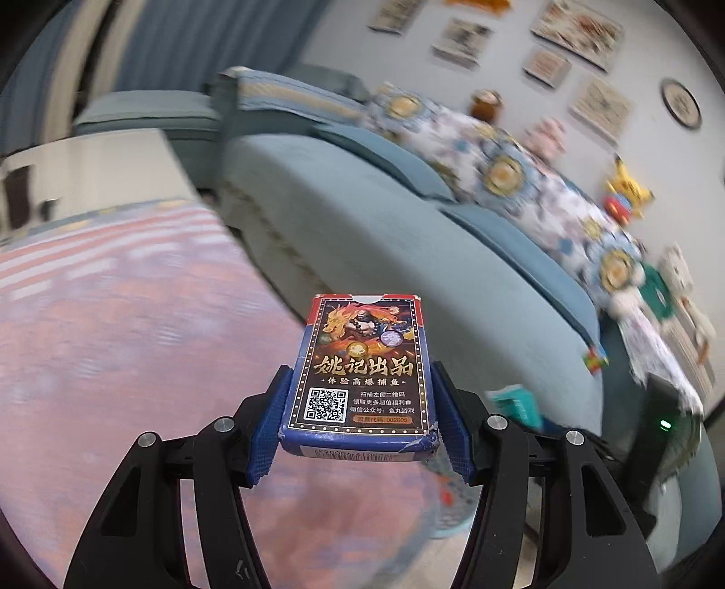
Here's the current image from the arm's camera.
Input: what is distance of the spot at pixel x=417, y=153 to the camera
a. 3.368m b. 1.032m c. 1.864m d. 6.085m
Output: b. 1.032m
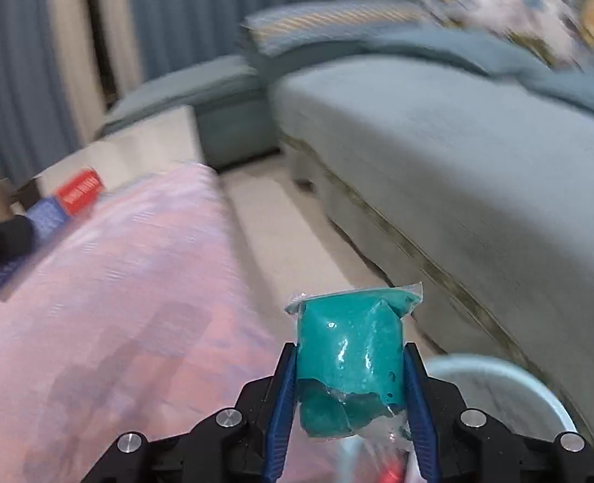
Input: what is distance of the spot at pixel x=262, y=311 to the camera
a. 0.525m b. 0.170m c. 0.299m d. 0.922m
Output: c. 0.299m
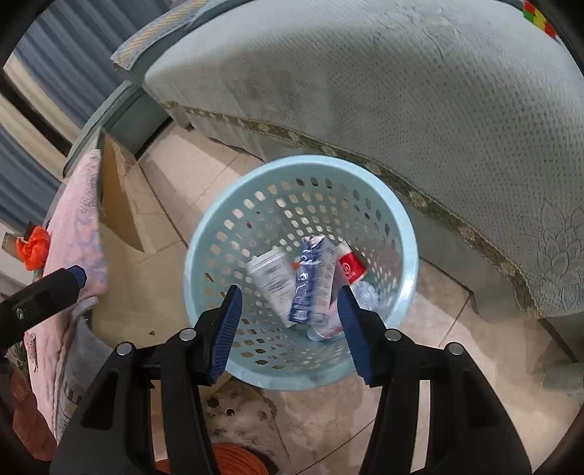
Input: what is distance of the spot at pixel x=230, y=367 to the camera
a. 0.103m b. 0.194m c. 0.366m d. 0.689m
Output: b. 0.194m
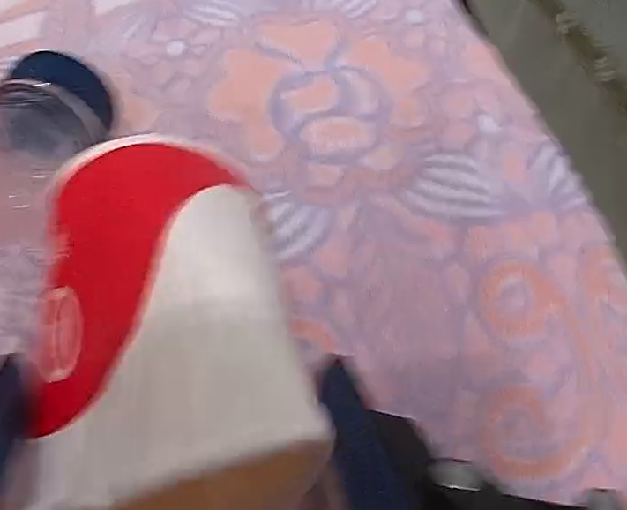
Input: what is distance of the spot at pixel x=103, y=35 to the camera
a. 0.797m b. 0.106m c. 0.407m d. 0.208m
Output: d. 0.208m
